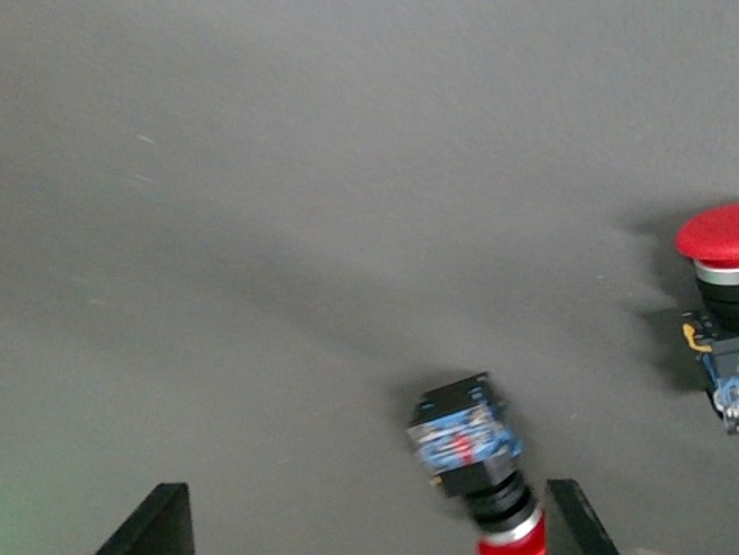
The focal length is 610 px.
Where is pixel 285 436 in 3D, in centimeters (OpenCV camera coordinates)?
(-4.1, 7.8, 30.1)

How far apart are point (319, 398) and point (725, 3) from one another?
0.225 m

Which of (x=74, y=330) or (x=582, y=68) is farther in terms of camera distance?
(x=74, y=330)

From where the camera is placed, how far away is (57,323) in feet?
1.023

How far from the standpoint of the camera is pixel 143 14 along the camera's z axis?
24.9cm

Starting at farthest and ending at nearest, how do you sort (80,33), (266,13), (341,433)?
1. (341,433)
2. (80,33)
3. (266,13)

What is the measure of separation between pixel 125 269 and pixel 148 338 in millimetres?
35

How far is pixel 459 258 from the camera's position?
249mm

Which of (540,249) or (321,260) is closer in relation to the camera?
(540,249)

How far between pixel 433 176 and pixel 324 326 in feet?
0.275

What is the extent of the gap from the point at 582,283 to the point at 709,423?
0.271ft

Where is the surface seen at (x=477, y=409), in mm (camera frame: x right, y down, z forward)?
(43, 53, 242)

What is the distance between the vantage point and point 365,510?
0.304 meters

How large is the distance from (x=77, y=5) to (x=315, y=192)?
0.121 metres

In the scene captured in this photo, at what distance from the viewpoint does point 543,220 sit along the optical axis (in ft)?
0.772

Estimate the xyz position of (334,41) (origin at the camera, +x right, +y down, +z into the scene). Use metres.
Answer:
(-0.013, -0.089, 0.233)

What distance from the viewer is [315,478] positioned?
0.305 m

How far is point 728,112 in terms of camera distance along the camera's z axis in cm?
20.6

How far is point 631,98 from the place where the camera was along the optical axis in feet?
0.698

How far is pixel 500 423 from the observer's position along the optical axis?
9.82 inches

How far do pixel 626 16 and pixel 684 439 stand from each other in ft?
0.563

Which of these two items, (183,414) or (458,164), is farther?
(183,414)

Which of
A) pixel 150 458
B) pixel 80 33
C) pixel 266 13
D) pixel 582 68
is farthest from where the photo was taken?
pixel 150 458
